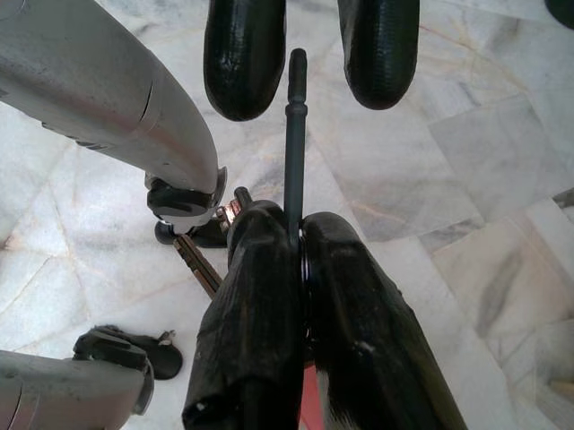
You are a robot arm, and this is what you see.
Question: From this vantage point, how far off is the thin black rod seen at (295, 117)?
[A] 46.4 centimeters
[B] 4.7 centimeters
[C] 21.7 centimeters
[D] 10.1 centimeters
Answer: [D] 10.1 centimeters

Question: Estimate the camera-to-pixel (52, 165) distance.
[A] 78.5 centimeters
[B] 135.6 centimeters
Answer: [A] 78.5 centimeters

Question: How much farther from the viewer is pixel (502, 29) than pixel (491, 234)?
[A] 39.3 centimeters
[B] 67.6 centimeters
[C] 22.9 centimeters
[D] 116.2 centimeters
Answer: [C] 22.9 centimeters

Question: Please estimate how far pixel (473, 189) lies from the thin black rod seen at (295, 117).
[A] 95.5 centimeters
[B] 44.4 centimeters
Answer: [A] 95.5 centimeters

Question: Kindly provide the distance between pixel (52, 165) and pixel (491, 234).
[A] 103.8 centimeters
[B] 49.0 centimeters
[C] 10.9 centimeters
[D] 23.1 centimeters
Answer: [A] 103.8 centimeters

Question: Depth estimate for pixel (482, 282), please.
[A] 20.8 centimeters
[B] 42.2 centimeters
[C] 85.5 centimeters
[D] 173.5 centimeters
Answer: [C] 85.5 centimeters

